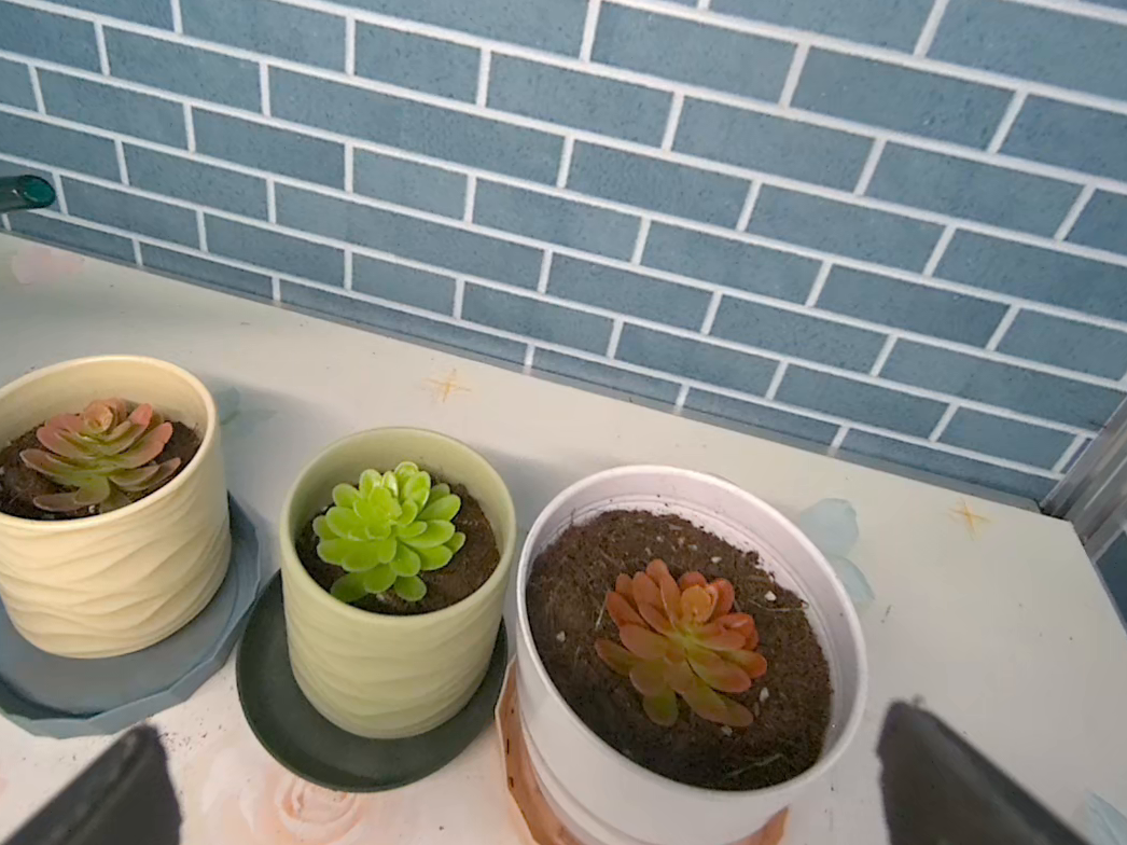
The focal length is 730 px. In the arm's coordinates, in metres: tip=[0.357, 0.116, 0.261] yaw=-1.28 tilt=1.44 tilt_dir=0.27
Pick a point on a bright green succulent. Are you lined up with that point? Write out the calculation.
Bright green succulent: pixel (387, 535)
Going straight down, the gripper lands: below the image
Offset right in the image ≈ -0.034 m
Offset up in the image ≈ 0.162 m
Image right, in the arm's axes = (cos(yaw), sin(yaw)) = (cos(-1.28), sin(-1.28)) = (0.287, -0.958)
Image up, in the arm's axes = (-sin(yaw), cos(yaw)) = (0.958, 0.287)
Move = offset right * image right + offset up * image up = -0.034 * (0.287, -0.958) + 0.162 * (0.958, 0.287) = (0.145, 0.079) m
Goal = tip + move = (0.357, 0.116) + (0.145, 0.079) = (0.502, 0.195) m
Distance to move = sqrt(0.145^2 + 0.079^2) = 0.165 m
Lined up (within 0.02 m)? 0.165 >= 0.02, so no
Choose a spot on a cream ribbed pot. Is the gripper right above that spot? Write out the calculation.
Cream ribbed pot: pixel (107, 580)
Going straight down, the gripper lands: below the image
Offset right in the image ≈ -0.151 m
Offset up in the image ≈ 0.148 m
Image right, in the arm's axes = (cos(yaw), sin(yaw)) = (cos(-1.28), sin(-1.28)) = (0.287, -0.958)
Image up, in the arm's axes = (-sin(yaw), cos(yaw)) = (0.958, 0.287)
Move = offset right * image right + offset up * image up = -0.151 * (0.287, -0.958) + 0.148 * (0.958, 0.287) = (0.098, 0.187) m
Goal = tip + move = (0.357, 0.116) + (0.098, 0.187) = (0.455, 0.303) m
Distance to move = sqrt(0.098^2 + 0.187^2) = 0.211 m
Lined up (within 0.02 m)? 0.211 >= 0.02, so no
